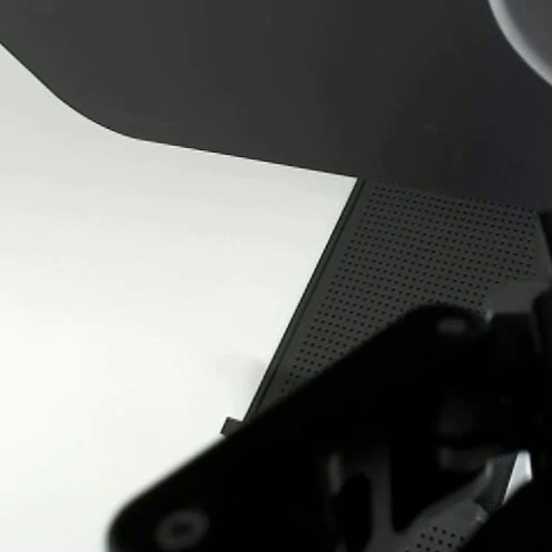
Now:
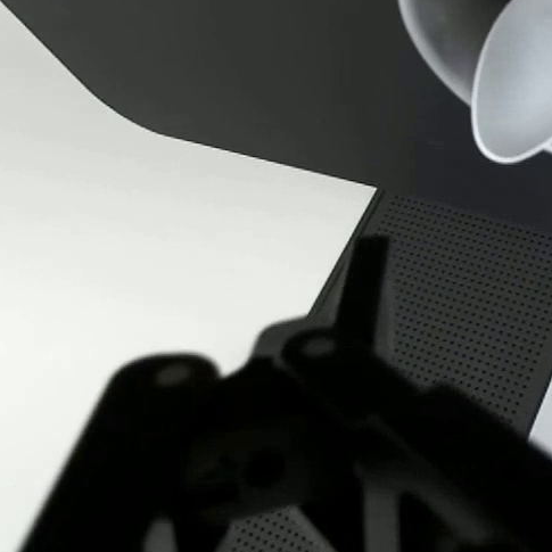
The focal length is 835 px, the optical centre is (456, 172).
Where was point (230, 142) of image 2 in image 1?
[210, 141]
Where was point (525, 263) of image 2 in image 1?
[509, 252]
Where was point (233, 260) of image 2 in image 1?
[209, 267]
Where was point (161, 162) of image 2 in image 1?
[127, 171]
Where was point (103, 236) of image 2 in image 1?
[70, 250]
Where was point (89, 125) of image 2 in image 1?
[49, 137]
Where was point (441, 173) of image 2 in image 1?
[435, 159]
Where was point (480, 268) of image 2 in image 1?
[465, 259]
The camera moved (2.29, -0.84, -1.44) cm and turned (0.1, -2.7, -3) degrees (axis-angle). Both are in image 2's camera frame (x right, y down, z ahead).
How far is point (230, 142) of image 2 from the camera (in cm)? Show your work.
In image 1: (210, 141)
Lens distortion: small
With the camera's turn undone = (210, 141) rotated by (-0.1, 2.7, 3) degrees = (254, 131)
Shift in x = 254 − 230 = 24 px
Pixels from centre = 254 − 456 = -202 px
Depth = (focal length × move right − pixels from centre × move ahead) / shift = (835 × 2.29 − (-202) × (-1.44)) / 24 = (1912.15 − 290.88) / 24 = 1621.27 / 24 = 67.6 cm
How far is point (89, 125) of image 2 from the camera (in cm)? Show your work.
In image 1: (49, 137)
Lens distortion: small
With the camera's turn undone = (49, 137) rotated by (-0.1, 2.7, 3) degrees = (99, 119)
Shift in x = 99 − 89 = 10 px
Pixels from centre = 99 − 456 = -357 px
Depth = (focal length × move right − pixels from centre × move ahead) / shift = (835 × 2.29 − (-357) × (-1.44)) / 10 = (1912.15 − 514.08) / 10 = 1398.07 / 10 = 139.8 cm
